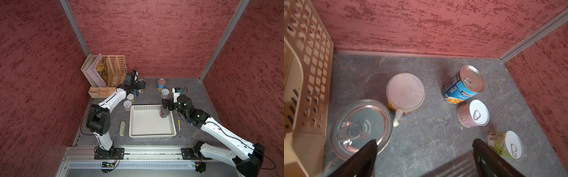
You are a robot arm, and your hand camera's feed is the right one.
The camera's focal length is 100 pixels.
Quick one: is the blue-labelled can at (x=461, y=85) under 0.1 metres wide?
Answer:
Yes
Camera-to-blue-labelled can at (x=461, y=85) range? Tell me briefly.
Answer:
0.276 metres, roughly.
